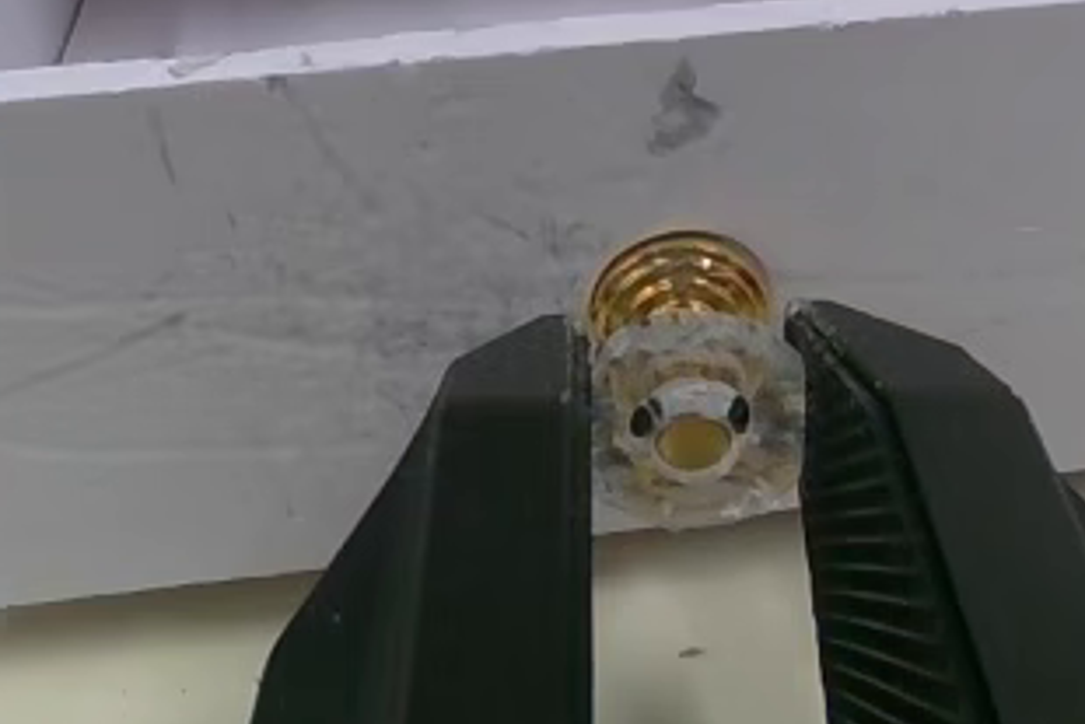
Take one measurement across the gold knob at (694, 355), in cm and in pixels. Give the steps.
True size ≈ 2.1 cm
Endpoints: (689, 231), (701, 525)
Apparent size = √((701 - 689)² + (525 - 231)²) = 294 px
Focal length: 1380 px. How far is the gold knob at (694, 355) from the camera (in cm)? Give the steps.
Depth = focal length · true size / apparent size = 1380 · 2.1 / 294 = 9.9 cm
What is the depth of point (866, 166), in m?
0.101
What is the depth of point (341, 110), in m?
0.093
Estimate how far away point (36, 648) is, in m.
0.128
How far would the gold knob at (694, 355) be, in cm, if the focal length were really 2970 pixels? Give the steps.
Depth = focal length · true size / apparent size = 2970 · 2.1 / 294 = 21.2 cm
